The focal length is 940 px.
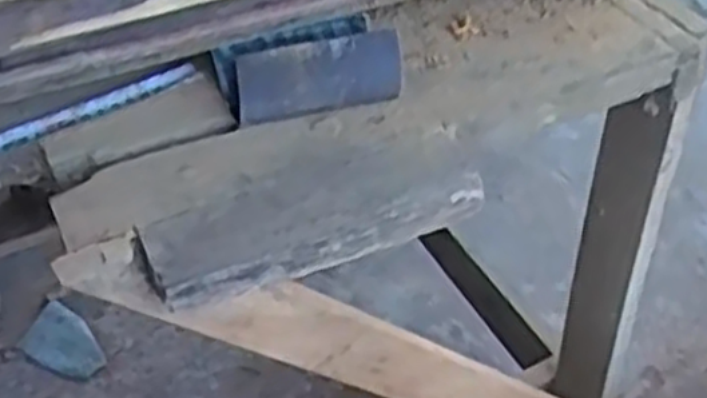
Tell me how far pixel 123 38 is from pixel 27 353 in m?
0.847

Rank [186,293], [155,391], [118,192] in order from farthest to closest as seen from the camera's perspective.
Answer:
[155,391], [118,192], [186,293]

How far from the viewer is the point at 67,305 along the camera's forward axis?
4.287ft

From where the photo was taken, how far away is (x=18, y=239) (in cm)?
109.0

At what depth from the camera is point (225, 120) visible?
0.578 meters

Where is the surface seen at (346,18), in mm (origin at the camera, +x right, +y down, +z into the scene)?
(-4, -113, 587)

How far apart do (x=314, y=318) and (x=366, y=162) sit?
0.111 meters

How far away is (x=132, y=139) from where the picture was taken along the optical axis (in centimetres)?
56.3

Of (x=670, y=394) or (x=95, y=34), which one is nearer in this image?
(x=95, y=34)

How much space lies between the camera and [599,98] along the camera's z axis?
0.628 m

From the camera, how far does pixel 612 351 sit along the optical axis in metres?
0.875

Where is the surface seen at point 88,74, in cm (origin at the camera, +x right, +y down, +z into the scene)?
(-14.8, -7.0, 52.0)

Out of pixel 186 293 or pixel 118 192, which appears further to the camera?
pixel 118 192

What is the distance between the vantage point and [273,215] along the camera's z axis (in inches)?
20.14

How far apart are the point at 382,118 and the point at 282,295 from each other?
0.408 feet

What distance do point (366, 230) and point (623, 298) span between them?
0.403m

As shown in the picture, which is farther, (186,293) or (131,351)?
(131,351)

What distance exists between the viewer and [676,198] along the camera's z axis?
4.857 ft

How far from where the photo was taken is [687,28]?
662 mm

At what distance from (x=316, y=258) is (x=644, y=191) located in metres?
0.361

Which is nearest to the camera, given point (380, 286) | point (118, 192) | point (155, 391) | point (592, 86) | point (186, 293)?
point (186, 293)

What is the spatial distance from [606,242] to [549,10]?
0.791 feet

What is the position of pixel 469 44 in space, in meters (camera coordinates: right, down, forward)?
(0.079, -0.104, 0.640)
